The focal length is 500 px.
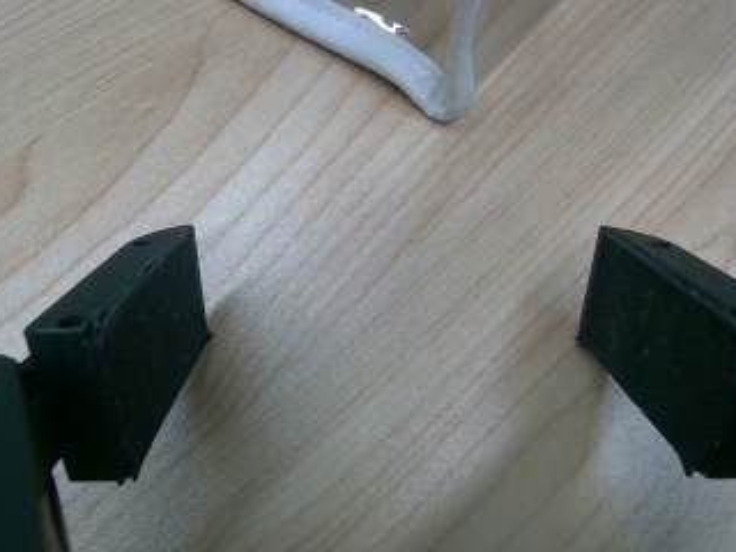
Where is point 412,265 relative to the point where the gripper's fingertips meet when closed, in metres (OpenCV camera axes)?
(0.006, 0.002, 0.003)

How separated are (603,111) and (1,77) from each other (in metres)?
0.16

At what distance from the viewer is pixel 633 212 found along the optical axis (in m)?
0.12

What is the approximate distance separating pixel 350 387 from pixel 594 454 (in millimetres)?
49

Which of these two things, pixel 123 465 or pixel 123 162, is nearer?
pixel 123 465

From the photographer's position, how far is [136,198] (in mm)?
117

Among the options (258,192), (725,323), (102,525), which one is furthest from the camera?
(258,192)

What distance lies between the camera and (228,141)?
0.12 meters

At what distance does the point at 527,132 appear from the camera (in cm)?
12.6

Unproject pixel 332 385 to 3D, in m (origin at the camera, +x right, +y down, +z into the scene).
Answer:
(-0.007, 0.022, 0.100)

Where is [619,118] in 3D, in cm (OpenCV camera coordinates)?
(6.5, -4.0, 12.8)

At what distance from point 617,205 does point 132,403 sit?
0.11 meters

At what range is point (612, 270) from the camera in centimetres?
8.5

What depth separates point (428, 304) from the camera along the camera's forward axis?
10.7cm

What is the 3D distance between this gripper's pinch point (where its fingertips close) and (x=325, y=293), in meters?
0.01

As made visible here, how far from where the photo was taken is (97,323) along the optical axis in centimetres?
6.2

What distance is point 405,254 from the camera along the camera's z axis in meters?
0.11

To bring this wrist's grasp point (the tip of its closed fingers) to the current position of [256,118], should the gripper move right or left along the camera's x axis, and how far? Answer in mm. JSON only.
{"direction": "left", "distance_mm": 32}

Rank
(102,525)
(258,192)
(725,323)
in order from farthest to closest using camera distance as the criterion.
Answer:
1. (258,192)
2. (102,525)
3. (725,323)

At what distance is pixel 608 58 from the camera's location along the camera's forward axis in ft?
0.45

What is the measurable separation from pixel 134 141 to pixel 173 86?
0.02 meters

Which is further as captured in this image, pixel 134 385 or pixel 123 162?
pixel 123 162

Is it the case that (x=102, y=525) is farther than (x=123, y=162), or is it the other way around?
(x=123, y=162)

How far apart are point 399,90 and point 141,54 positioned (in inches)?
2.78

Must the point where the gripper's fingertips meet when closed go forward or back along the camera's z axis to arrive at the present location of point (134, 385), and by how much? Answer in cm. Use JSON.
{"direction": "back", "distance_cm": 3.8}

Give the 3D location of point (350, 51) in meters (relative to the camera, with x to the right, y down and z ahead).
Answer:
(-0.004, -0.059, 0.130)

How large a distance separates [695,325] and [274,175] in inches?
3.54
